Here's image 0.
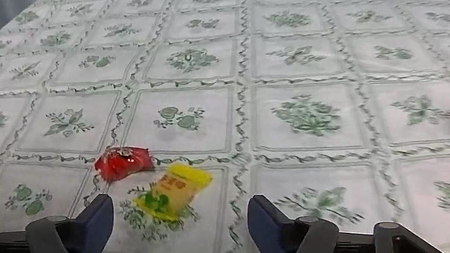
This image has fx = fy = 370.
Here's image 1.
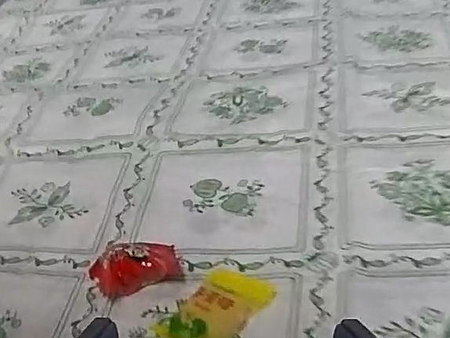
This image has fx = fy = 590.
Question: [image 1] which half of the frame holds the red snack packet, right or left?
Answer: Left.

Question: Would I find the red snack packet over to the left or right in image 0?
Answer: Left.

